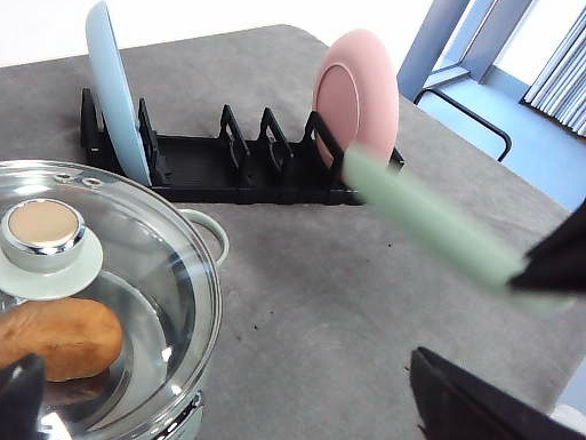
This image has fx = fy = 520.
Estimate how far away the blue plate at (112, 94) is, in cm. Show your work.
Actual size ≈ 3.4 cm
Edges: (96, 101), (129, 92)
Apparent size = √((129 − 96)² + (101 − 92)²) = 34 px
Distance from the camera = focal length × actual size ÷ apparent size = 520 × 3.4 ÷ 34 = 52.0 cm
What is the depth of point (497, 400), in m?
0.087
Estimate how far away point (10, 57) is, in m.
0.768
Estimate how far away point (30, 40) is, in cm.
77.2
